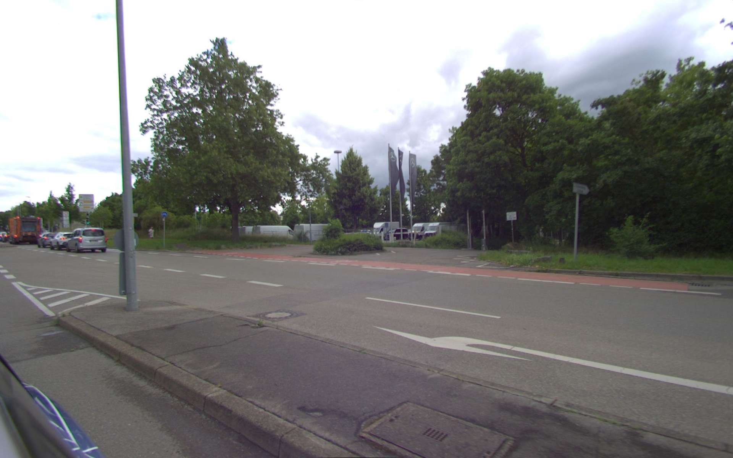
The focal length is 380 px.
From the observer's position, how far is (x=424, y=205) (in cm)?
6285

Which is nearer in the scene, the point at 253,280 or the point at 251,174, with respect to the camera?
the point at 253,280

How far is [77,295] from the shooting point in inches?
379

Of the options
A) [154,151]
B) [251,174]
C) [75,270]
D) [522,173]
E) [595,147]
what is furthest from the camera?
[154,151]

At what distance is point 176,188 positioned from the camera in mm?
30280

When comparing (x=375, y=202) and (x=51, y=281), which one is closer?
(x=51, y=281)

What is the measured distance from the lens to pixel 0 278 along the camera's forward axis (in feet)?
46.6

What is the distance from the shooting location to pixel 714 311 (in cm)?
695

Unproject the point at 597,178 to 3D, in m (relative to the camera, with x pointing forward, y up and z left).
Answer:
(19.20, 2.40, -11.94)

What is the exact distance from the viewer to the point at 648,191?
60.1ft

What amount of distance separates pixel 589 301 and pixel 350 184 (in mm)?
36583

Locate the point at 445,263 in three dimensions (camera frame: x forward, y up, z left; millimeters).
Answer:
(17377, -1601, -3877)

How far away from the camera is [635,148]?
779 inches

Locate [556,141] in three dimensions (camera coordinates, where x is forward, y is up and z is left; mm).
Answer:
(21340, 4679, -10958)

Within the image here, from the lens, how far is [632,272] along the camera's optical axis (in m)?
12.0

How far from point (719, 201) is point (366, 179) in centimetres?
2972

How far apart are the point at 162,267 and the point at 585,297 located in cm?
1696

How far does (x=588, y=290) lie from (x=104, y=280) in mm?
14742

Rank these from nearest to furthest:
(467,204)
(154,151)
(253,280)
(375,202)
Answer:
(253,280) → (467,204) → (154,151) → (375,202)

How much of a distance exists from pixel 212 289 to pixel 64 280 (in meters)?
6.80

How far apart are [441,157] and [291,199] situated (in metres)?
18.5

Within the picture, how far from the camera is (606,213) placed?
65.2ft

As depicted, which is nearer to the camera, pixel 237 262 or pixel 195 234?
pixel 237 262
